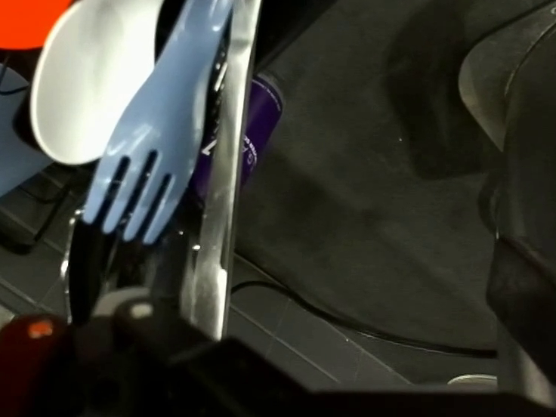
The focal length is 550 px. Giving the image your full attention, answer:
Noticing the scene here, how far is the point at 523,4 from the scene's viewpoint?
0.907 ft

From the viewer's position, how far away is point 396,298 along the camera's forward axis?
49.7 cm

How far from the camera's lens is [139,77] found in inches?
6.58

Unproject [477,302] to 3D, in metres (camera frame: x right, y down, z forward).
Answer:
(0.161, 0.076, 0.463)

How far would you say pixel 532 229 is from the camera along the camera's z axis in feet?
0.69

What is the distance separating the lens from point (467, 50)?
0.997 ft

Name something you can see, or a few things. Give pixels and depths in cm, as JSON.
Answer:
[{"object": "fork", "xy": [169, 106], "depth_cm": 16.7}]

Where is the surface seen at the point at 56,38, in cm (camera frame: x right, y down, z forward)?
(-6.1, -4.7, 14.7)

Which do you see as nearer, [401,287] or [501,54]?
[501,54]

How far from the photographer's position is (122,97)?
167 mm

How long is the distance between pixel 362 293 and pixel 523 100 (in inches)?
11.10

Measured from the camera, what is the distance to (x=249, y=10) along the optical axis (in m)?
0.17

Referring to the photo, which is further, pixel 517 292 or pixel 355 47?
pixel 355 47

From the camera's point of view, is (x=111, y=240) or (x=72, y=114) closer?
(x=72, y=114)

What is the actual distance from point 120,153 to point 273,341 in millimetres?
391

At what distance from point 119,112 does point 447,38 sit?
8.06 inches

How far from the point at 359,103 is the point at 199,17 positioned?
0.20 meters

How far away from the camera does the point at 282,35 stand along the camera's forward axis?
16.8cm
